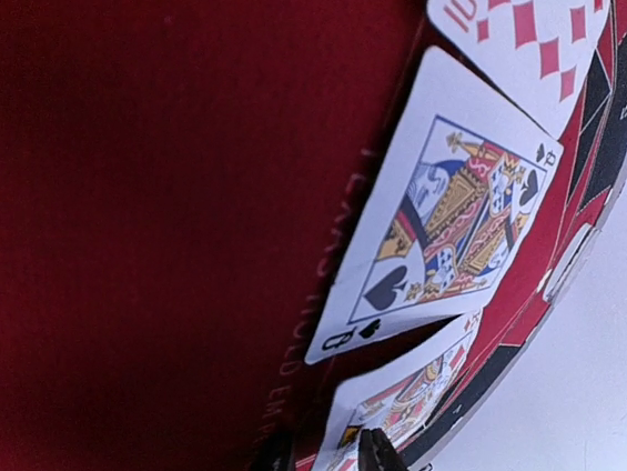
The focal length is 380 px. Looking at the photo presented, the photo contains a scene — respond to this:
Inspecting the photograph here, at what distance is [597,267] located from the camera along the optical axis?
0.342 m

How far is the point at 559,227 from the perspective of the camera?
151 millimetres

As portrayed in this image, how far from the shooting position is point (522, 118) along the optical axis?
3.12 inches

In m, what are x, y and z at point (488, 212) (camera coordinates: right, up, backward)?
(0.046, 0.006, -0.092)

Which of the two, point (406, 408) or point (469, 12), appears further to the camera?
point (406, 408)

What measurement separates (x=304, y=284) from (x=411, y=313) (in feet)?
0.135

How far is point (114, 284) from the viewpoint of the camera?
0.043 meters

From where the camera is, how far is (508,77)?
6.7 centimetres

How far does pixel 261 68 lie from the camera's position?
4.0 cm

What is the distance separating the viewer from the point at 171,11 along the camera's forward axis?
3.1 cm

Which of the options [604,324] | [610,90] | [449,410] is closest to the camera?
[610,90]

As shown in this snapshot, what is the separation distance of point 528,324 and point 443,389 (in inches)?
4.47

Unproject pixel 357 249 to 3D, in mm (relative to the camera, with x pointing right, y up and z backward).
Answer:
(8, -2, -66)

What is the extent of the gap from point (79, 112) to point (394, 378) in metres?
0.103

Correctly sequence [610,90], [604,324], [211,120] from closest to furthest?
[211,120] → [610,90] → [604,324]

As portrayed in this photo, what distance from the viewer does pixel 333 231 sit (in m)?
0.061

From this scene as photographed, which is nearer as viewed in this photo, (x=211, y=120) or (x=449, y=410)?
(x=211, y=120)

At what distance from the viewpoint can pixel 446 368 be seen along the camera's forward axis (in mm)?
140

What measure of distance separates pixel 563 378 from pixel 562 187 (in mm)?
334

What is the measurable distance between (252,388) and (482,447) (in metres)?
0.440

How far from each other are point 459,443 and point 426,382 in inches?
14.30

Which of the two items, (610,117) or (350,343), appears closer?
(350,343)

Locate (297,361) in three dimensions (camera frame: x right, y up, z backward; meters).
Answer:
(-0.003, -0.026, -0.074)
